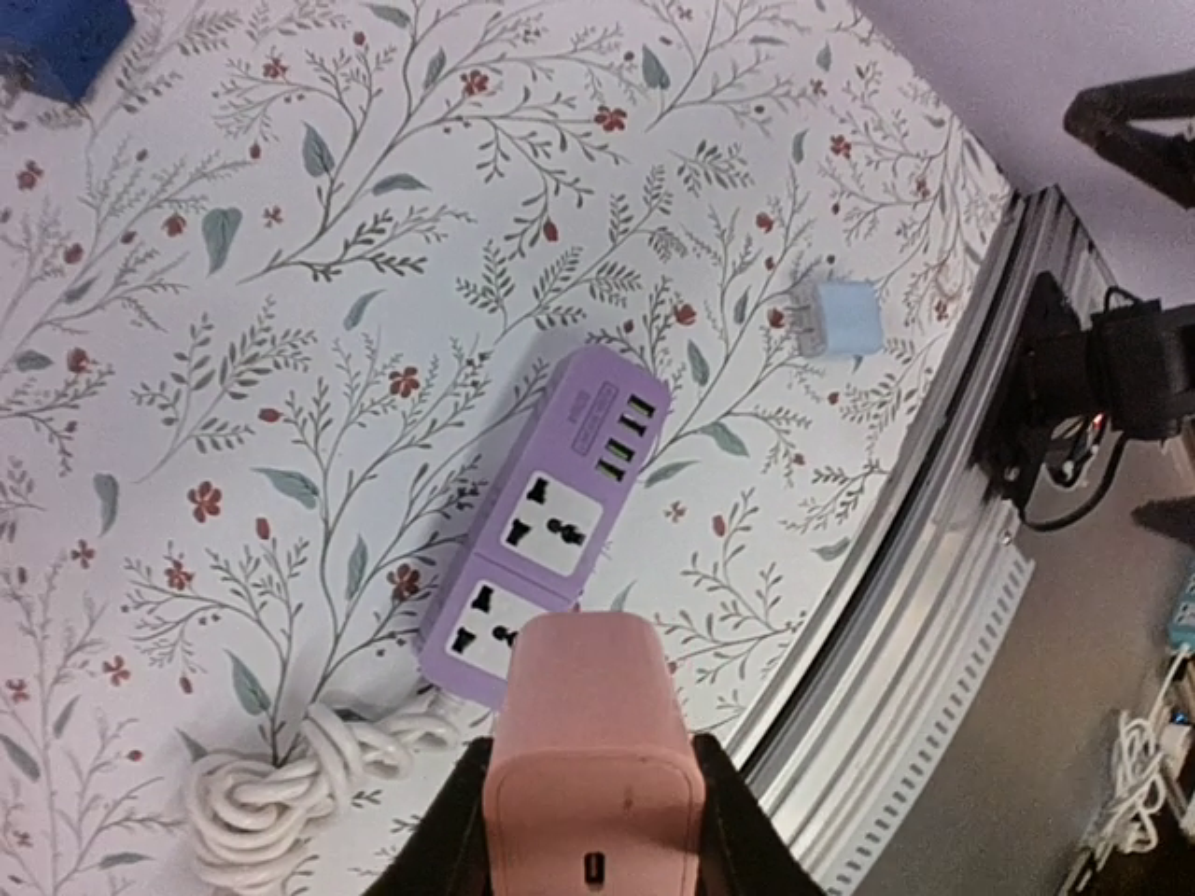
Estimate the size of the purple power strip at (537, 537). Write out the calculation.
True size ~ 15.7 cm
Endpoints: (458, 693), (628, 360)
Size in the image = sqrt((628 - 458)**2 + (693 - 360)**2) = 374 px
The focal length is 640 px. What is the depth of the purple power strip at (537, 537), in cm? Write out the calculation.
Depth = focal length * true size / size in the image = 640 * 15.7 / 374 = 26.9 cm
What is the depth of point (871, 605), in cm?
35.1
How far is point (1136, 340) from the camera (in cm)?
28.8
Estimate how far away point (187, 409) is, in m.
0.242
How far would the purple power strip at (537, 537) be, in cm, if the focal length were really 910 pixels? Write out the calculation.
Depth = focal length * true size / size in the image = 910 * 15.7 / 374 = 38.2 cm
